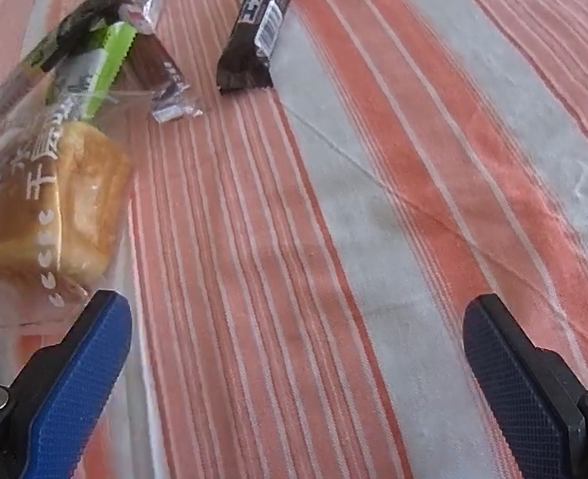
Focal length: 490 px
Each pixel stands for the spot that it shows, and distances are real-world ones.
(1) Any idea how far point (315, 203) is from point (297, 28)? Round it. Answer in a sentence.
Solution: That's roughly 4 in.
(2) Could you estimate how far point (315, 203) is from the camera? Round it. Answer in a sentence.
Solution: The depth is 8 in.
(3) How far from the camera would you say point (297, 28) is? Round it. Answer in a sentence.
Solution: The depth is 10 in.
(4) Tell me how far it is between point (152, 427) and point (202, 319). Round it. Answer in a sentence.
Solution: The distance is about 2 in.
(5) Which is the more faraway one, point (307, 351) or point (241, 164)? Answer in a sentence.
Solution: I'd go with point (241, 164).
